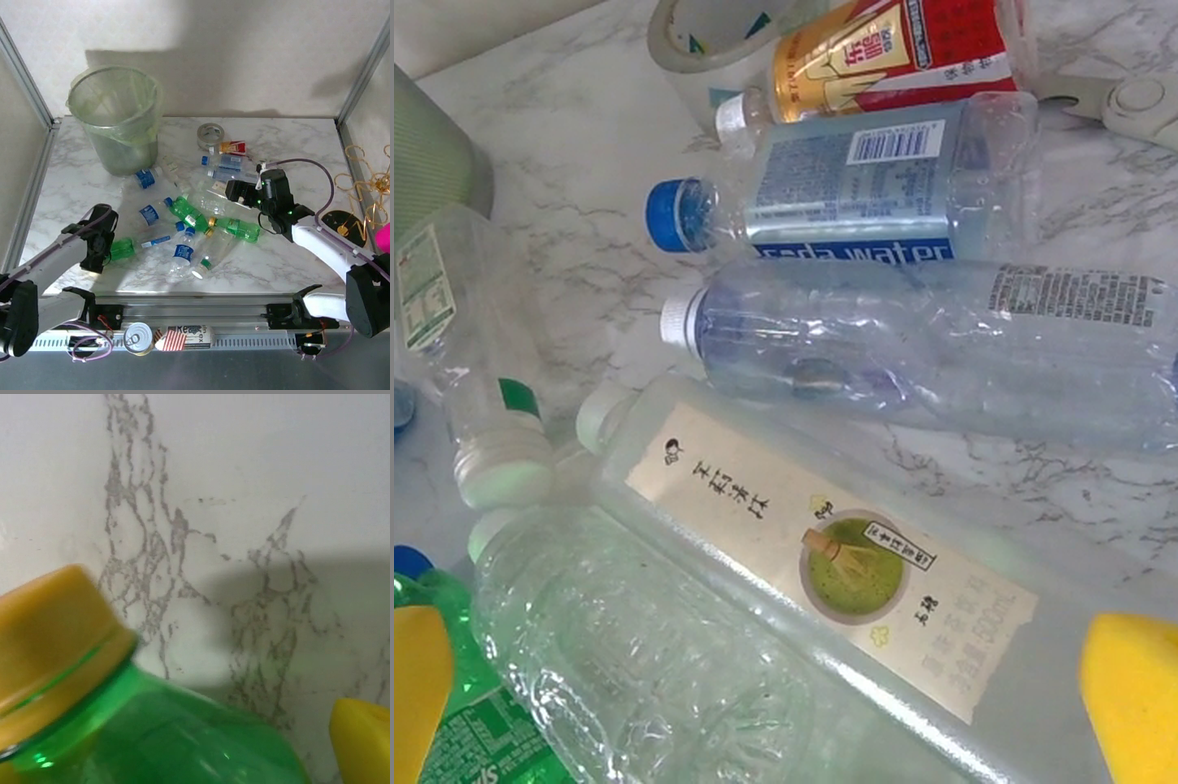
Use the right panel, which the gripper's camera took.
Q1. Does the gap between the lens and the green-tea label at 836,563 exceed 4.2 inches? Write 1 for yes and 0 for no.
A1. 1

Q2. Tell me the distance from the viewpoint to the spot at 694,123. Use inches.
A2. About 14.2 inches

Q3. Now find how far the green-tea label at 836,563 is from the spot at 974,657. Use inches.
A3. About 1.6 inches

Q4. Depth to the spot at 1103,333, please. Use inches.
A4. About 6.7 inches

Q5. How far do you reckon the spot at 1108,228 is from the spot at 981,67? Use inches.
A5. About 2.9 inches

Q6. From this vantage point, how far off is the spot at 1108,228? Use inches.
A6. About 9.4 inches

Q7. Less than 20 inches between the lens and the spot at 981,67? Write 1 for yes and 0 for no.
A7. 1

